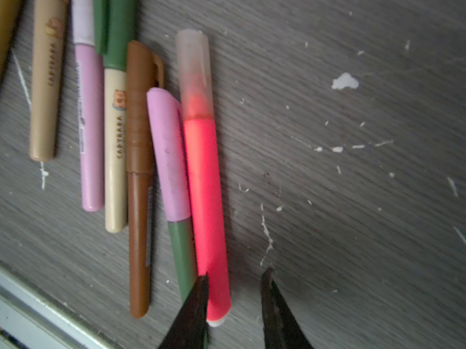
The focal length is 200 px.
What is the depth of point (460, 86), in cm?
8.6
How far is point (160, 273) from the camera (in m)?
0.120
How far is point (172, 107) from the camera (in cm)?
9.3
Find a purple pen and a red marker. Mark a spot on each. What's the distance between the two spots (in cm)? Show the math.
Purple pen: pixel (88, 60), depth ~ 9.9 cm
Red marker: pixel (195, 84), depth ~ 9.1 cm
Offset in the image plane ~ 5.5 cm
Depth offset = 9.9 - 9.1 = 0.8 cm
Straight-line distance = sqrt(offset in the image plane**2 + depth offset**2) = sqrt(5.5**2 + 0.8**2) = 5.6 cm
